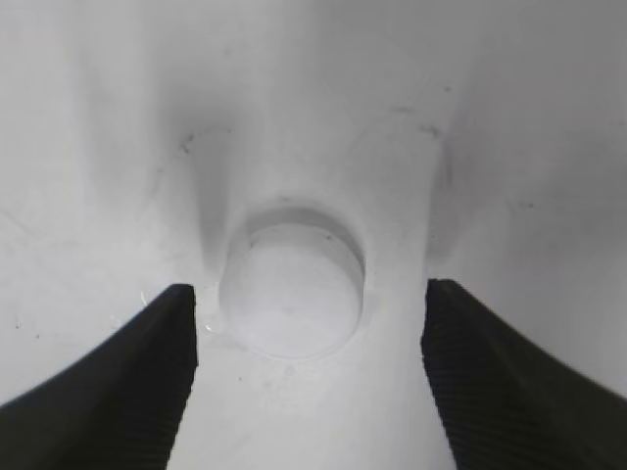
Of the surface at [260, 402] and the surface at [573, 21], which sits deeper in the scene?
surface at [260, 402]
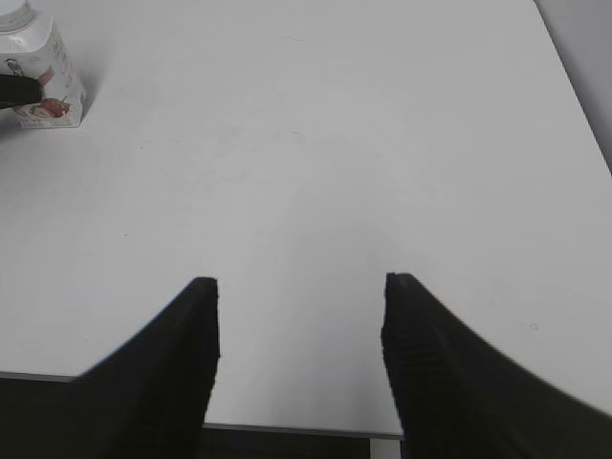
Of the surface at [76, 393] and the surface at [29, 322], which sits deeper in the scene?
surface at [29, 322]
